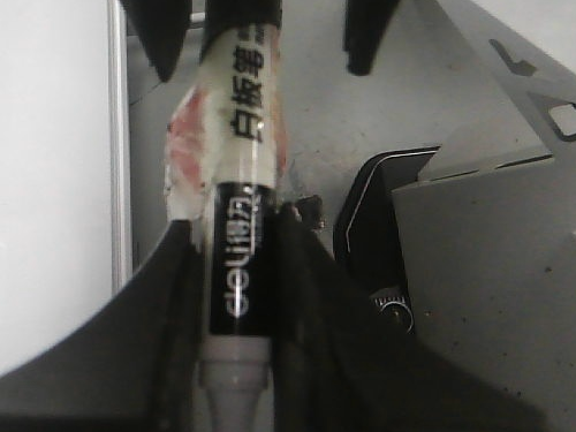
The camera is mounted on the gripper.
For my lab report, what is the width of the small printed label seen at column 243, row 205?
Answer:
Edge to edge, the small printed label seen at column 243, row 205 spans 1.1 cm.
